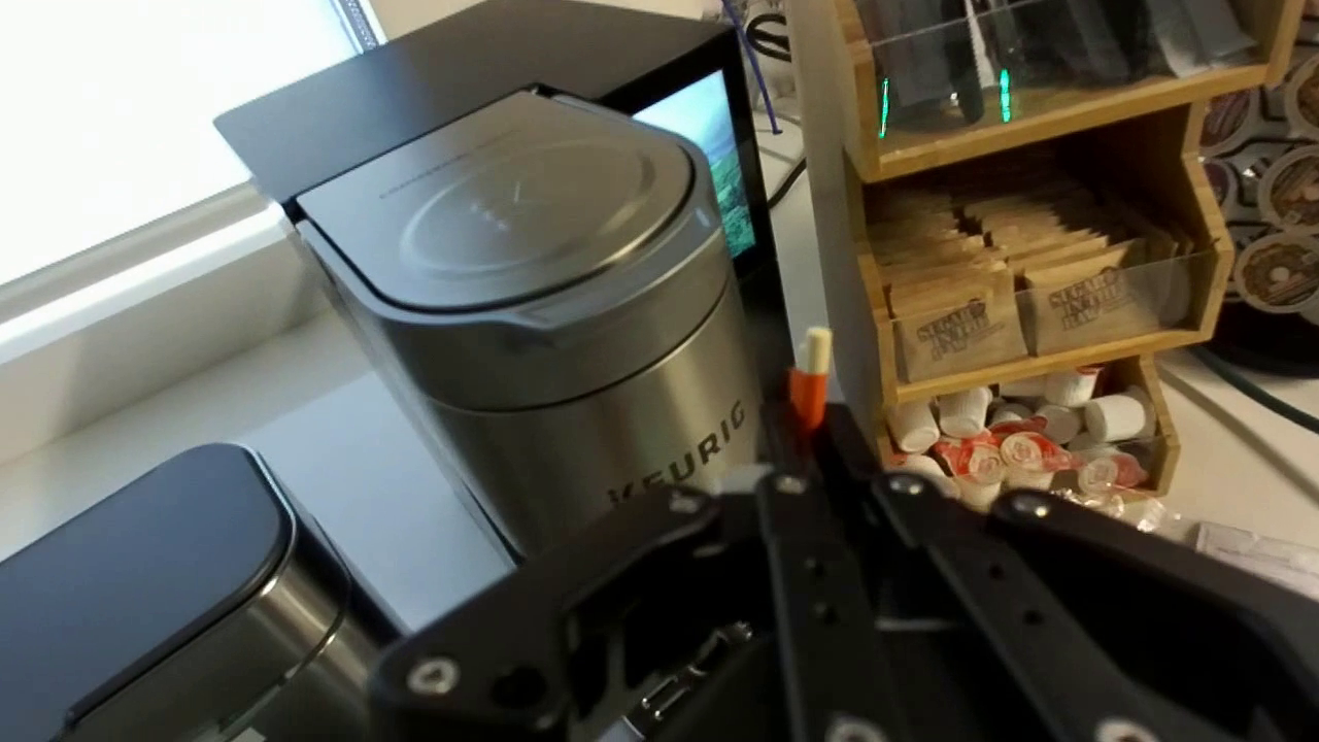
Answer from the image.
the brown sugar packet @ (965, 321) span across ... 6 cm.
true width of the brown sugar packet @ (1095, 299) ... 6 cm.
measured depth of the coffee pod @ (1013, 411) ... 51 cm.
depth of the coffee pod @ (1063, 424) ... 49 cm.
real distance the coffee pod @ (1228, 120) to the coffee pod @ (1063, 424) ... 21 cm.
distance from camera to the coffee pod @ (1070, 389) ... 48 cm.
